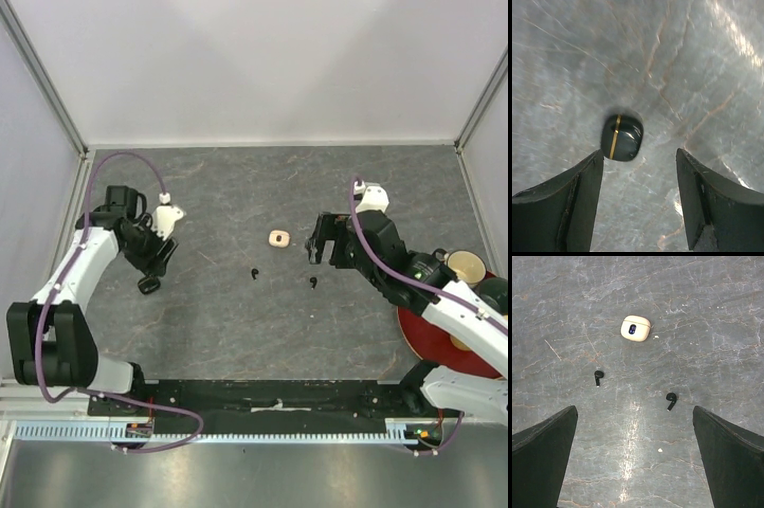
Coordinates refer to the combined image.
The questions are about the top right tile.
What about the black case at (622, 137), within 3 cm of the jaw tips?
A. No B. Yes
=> A
